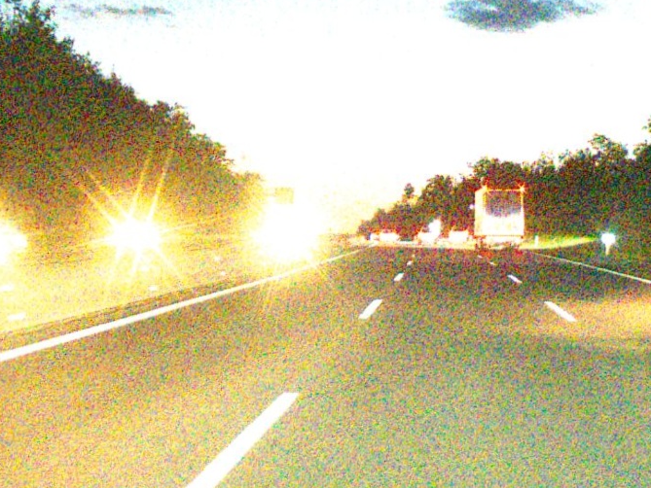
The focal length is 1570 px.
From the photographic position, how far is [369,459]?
10261mm

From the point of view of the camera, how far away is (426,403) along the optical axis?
13.4 m

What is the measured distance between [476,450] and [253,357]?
7.64m

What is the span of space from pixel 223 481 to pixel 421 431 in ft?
8.16

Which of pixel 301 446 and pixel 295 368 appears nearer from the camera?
pixel 301 446

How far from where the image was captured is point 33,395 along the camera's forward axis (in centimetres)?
1421

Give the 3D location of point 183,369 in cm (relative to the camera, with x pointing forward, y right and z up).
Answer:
(1654, -146, -125)

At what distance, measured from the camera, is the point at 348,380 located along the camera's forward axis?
15.3 metres

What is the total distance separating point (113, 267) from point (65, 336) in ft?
31.0

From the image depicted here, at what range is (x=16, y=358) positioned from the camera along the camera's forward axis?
18.0 meters

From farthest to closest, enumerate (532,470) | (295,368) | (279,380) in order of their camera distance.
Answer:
(295,368) > (279,380) > (532,470)

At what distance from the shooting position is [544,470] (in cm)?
983

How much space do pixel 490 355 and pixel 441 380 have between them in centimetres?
313

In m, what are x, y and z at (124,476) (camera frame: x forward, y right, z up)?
(9.81, -1.22, -1.36)

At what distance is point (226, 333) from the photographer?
22.0 m

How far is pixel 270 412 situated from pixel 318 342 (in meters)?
7.18

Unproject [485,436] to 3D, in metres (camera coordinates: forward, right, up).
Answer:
(11.28, 1.15, -1.32)

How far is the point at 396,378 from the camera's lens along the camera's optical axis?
50.8 feet

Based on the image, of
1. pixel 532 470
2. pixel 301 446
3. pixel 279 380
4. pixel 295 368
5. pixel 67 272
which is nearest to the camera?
pixel 532 470

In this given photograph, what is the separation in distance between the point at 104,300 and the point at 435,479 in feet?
65.2

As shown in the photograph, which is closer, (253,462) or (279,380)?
(253,462)

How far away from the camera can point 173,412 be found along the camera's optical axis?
13060 millimetres
